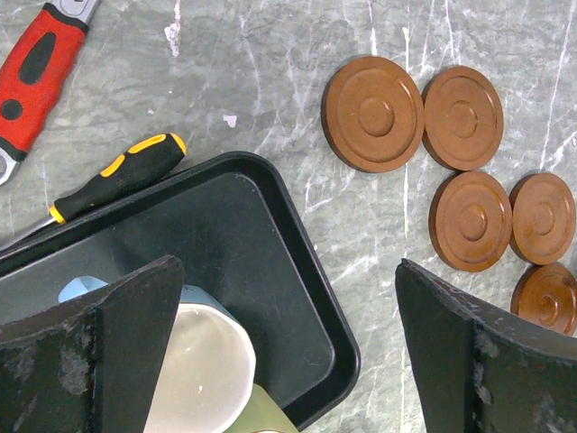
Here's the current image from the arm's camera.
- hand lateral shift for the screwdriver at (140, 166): Left by 0.11 metres
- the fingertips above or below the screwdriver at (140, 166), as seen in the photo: Below
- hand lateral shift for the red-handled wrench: Left by 0.19 metres
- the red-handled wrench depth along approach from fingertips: 0.15 metres
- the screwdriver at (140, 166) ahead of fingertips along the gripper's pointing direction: 0.12 metres
